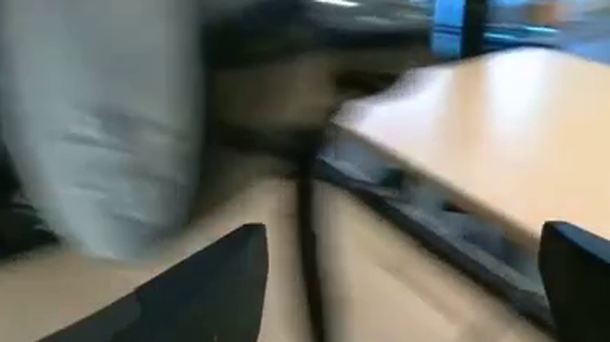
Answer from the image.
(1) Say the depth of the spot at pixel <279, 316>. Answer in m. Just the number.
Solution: 0.501
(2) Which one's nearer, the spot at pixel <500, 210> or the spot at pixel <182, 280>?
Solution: spot at pixel <182, 280>
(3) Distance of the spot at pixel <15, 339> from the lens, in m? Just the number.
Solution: 0.501
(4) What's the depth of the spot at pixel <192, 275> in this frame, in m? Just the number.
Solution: 0.082
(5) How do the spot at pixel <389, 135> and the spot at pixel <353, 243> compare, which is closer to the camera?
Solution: spot at pixel <353, 243>
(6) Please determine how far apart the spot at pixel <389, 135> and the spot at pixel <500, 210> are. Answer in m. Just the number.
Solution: 0.267
